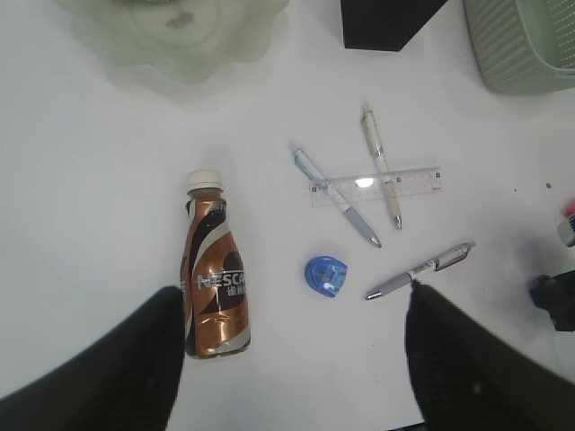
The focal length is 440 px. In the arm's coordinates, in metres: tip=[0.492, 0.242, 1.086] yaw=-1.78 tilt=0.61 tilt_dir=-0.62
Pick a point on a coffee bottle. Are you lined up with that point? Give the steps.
Coffee bottle: at (214, 270)
Where the gripper would land if it went straight down: (206, 293)
Offset right in the image ≈ 0.005 m
Offset up in the image ≈ 0.018 m
Image right, in the arm's axes = (cos(yaw), sin(yaw)) = (cos(-1.78), sin(-1.78)) = (-0.208, -0.978)
Image up, in the arm's axes = (-sin(yaw), cos(yaw)) = (0.978, -0.208)
Move = offset right * image right + offset up * image up = 0.005 * (-0.208, -0.978) + 0.018 * (0.978, -0.208) = (0.017, -0.009) m
New position = tip + move = (0.492, 0.242) + (0.017, -0.009) = (0.509, 0.233) m
Distance to move = sqrt(0.017^2 + (-0.009)^2) = 0.019 m
Lined up (within 0.02 m)? 0.019 < 0.02, so yes
